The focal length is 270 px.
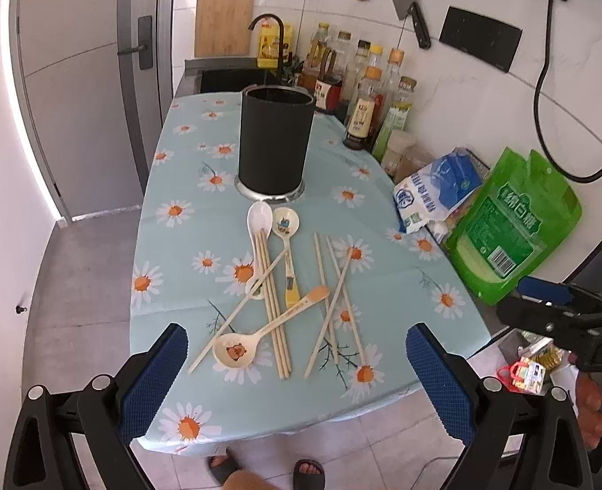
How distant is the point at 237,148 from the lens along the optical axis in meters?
0.536

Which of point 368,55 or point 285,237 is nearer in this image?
point 285,237

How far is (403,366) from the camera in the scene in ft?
0.929

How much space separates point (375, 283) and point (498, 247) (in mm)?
201

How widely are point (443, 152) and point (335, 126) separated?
1.050 ft

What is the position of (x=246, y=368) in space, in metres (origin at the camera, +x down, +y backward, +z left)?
(0.128, -0.260, 0.057)

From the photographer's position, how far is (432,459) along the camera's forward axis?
2.859 ft

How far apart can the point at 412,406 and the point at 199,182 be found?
4.199 feet

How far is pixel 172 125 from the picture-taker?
0.586m

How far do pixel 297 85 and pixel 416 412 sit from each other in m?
1.472

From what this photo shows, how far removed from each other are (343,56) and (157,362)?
31.09 inches

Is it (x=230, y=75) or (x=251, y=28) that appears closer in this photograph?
(x=251, y=28)

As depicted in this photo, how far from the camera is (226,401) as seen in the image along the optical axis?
23.3 centimetres

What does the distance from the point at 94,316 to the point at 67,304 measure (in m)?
0.226

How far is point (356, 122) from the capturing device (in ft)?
1.827

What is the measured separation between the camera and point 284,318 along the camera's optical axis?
29.2 centimetres

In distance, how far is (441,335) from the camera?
1.038ft

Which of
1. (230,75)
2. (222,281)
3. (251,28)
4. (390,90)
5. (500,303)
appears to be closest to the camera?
(500,303)

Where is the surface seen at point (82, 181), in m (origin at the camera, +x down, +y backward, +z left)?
(-0.395, -1.239, 1.330)

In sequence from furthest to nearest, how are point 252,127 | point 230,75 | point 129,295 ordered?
point 129,295
point 230,75
point 252,127

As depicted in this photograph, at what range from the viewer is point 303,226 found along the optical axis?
1.342 feet

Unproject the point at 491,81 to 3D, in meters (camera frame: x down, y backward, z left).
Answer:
(-0.274, -0.310, -0.317)

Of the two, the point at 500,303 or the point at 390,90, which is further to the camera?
the point at 390,90
